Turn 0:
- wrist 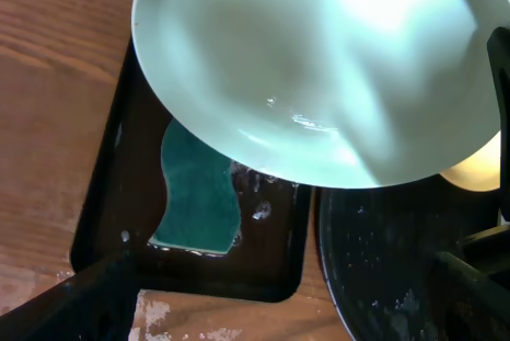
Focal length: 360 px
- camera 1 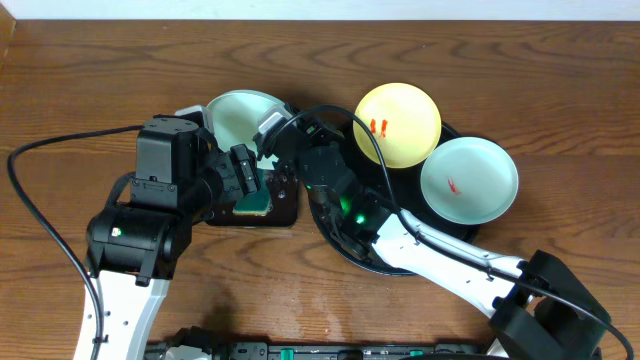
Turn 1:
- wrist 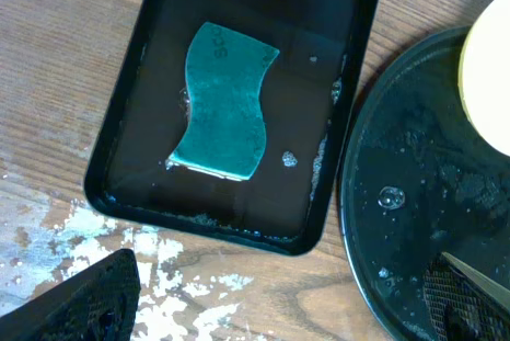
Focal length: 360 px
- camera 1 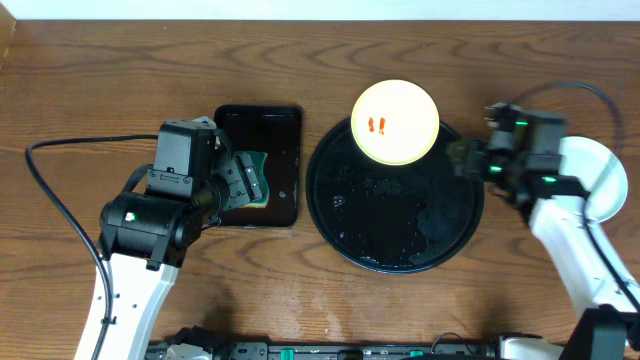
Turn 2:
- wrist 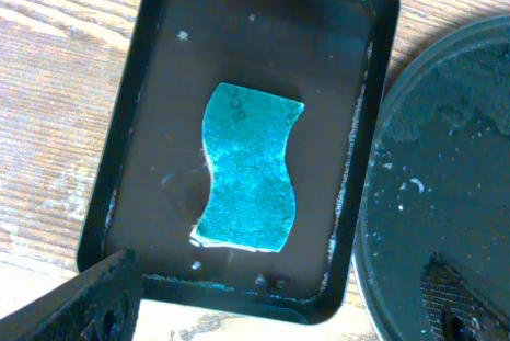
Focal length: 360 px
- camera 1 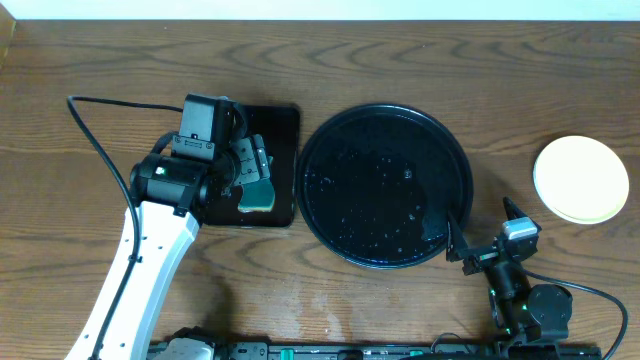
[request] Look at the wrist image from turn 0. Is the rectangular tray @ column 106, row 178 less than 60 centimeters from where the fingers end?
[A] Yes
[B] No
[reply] [A] Yes
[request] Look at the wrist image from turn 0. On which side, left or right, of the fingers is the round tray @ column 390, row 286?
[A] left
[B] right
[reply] [B] right
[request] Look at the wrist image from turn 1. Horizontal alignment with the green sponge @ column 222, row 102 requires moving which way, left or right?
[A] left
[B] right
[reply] [A] left
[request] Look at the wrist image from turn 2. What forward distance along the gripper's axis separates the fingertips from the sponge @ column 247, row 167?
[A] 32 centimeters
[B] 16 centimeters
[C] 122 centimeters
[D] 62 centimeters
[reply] [B] 16 centimeters
